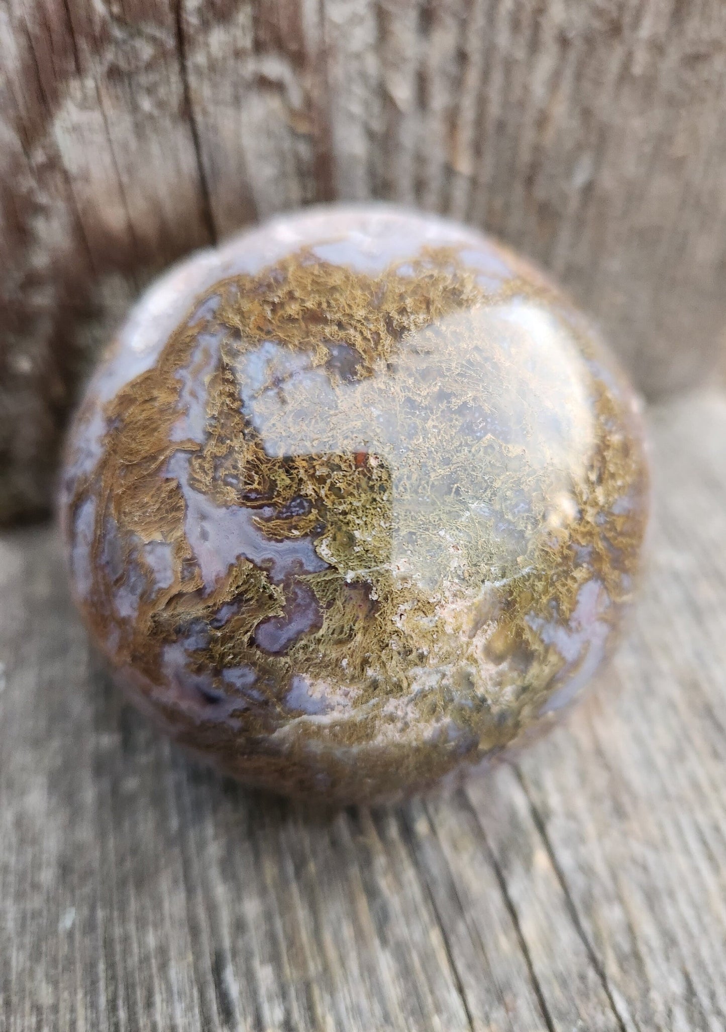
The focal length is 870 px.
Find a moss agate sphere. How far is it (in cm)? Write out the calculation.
Position in the image: (355, 502)
Endpoints: (219, 767), (492, 242)
Span in the image = sqrt((492 - 219)^2 + (767 - 242)^2) = 592 px
Physical span ≈ 5.9 cm
Depth = focal length * physical span / span in the image = 870 * 5.9 / 592 = 8.7 cm
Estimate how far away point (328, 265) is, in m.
0.091
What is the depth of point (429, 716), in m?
0.088
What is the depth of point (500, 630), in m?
0.086
